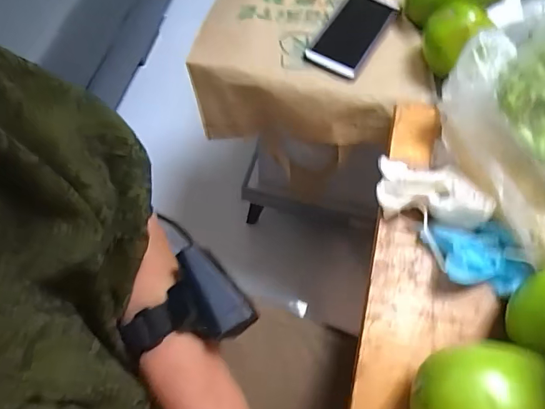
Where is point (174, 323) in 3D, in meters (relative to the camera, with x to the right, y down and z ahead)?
(-0.069, 0.083, 0.318)

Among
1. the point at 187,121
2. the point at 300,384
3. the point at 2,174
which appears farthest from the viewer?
the point at 187,121

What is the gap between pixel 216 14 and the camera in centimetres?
62.4

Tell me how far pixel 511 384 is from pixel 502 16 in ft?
1.59

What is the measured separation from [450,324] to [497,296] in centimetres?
5.6

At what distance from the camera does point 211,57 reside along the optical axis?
0.59 metres

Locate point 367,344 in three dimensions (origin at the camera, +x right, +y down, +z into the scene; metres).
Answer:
(0.086, 0.127, 0.412)

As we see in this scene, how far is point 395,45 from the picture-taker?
60.8 centimetres

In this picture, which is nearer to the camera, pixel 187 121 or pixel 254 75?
pixel 254 75

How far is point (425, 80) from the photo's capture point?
1.887 ft

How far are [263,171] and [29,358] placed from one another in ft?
2.26

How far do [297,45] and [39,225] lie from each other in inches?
17.92

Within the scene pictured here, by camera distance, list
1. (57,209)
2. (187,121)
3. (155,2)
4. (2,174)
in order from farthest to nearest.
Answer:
(187,121) > (155,2) > (57,209) > (2,174)

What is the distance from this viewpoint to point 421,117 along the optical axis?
0.53m

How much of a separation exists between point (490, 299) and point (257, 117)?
1.161 ft

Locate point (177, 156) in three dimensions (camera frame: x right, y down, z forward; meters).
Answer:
(-0.291, -0.148, 1.390)

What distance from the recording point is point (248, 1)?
0.64 meters

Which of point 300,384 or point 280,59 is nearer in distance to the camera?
point 300,384

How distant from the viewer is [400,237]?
461 millimetres

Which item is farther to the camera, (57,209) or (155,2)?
(155,2)

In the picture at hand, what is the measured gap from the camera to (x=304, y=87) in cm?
57.3

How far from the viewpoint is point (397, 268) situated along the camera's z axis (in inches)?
17.45

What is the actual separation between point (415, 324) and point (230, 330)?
0.20 metres
